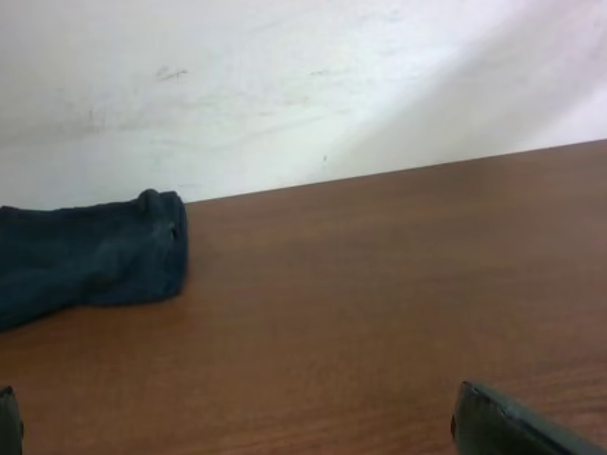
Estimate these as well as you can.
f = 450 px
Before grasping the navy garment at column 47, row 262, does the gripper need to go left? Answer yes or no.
Yes
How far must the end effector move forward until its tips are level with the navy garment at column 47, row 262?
344 mm.
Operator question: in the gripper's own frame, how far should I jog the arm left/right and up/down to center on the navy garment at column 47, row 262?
Left: 203 mm and down: 145 mm.
